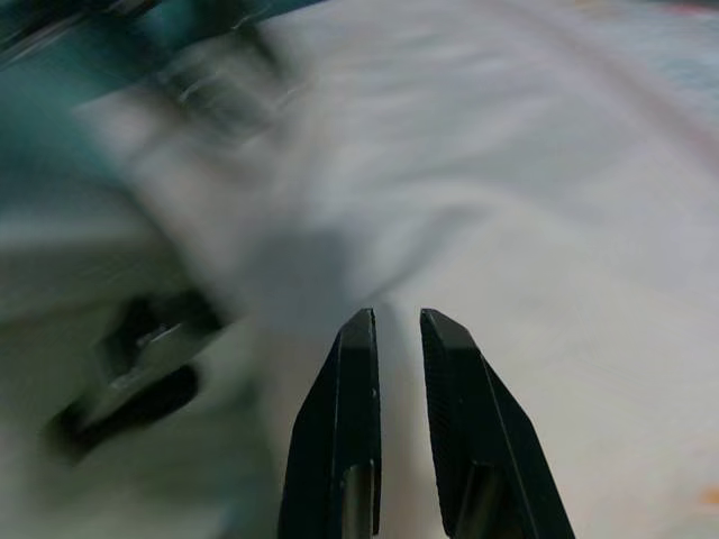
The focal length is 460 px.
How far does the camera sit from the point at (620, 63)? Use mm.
About 277 mm.
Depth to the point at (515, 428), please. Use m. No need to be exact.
About 0.07 m.
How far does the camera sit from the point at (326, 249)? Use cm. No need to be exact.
About 19 cm.
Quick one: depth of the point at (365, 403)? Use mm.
About 75 mm.
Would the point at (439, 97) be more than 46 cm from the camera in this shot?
No.
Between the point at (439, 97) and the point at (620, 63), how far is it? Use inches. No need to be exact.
About 5 in.
